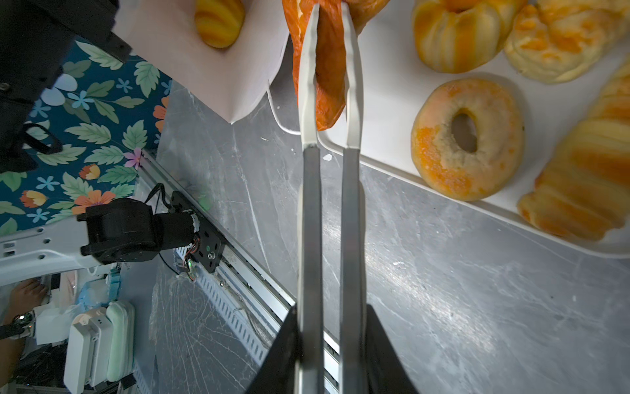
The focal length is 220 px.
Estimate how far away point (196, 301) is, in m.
0.434
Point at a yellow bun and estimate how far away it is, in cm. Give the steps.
Pixel: (218, 20)
Endpoints: (195, 24), (242, 24)
Apparent size = 242 - 195 = 47 px
Actual size ≈ 6.1 cm
Depth = focal length * actual size / apparent size = 220 * 6.1 / 47 = 28.6 cm
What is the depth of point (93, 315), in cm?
58.3
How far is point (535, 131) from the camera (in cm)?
18.3
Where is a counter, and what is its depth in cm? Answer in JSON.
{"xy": [443, 290], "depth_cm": 21.8}
